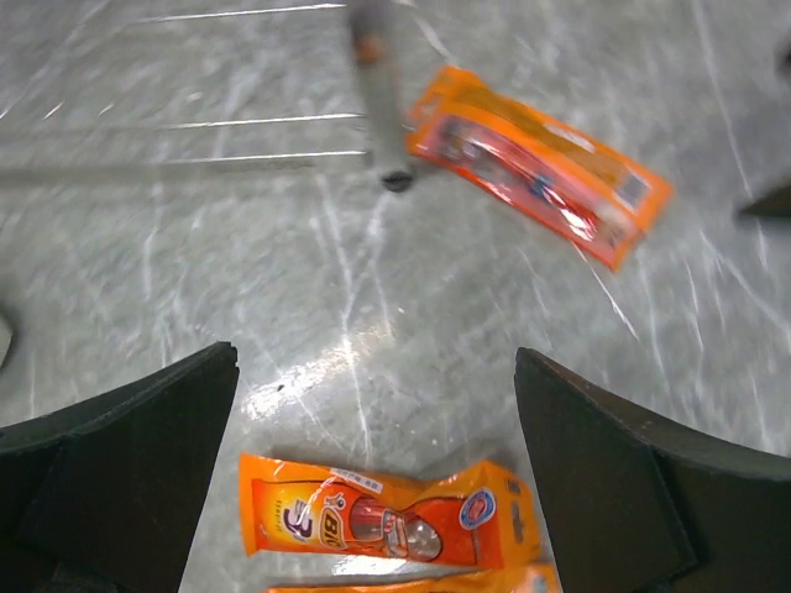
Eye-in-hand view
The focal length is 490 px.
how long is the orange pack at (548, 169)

18.3 centimetres

